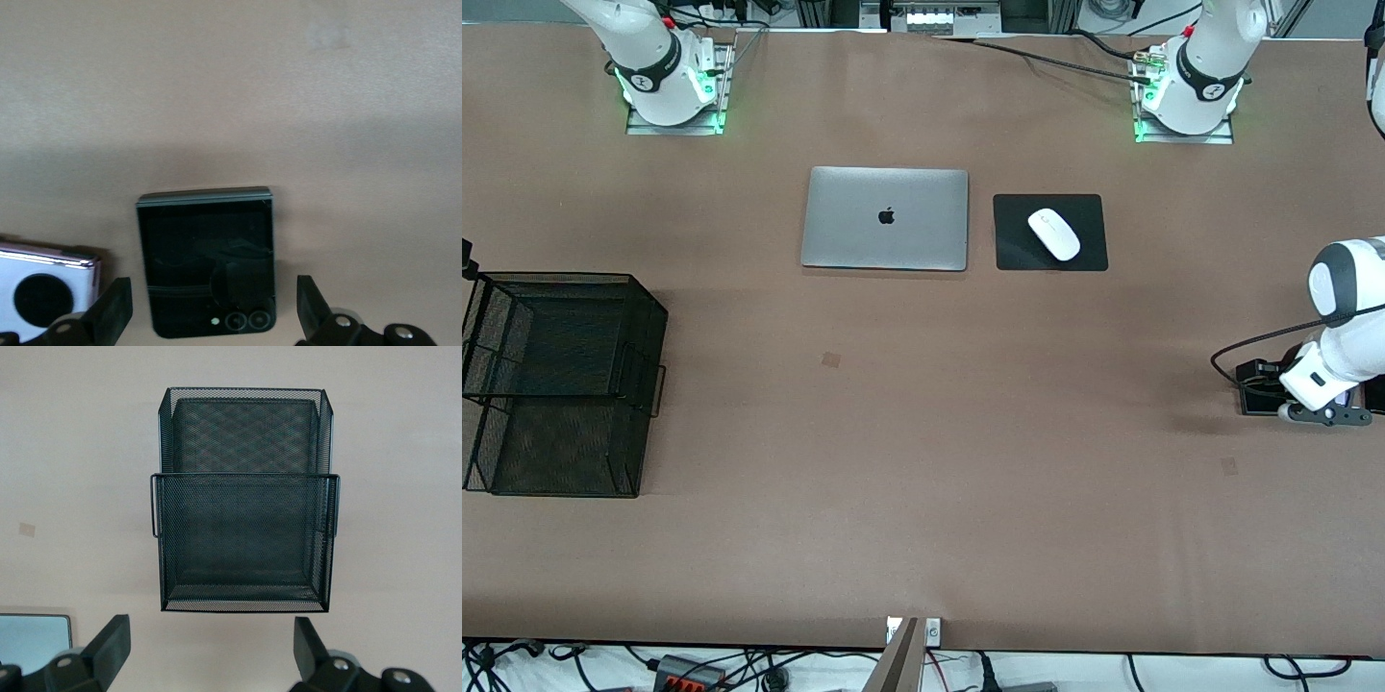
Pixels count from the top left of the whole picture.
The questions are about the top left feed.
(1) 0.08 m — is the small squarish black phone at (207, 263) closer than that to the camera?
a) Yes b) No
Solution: b) No
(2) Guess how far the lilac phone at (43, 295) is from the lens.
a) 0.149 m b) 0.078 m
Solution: a) 0.149 m
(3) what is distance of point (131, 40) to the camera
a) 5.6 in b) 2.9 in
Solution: a) 5.6 in
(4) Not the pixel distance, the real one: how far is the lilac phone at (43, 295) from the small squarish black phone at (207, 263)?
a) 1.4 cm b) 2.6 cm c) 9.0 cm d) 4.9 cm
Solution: c) 9.0 cm
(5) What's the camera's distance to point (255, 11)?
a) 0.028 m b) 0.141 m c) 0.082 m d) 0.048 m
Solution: b) 0.141 m
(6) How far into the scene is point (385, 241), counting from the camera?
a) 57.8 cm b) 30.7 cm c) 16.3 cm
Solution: c) 16.3 cm
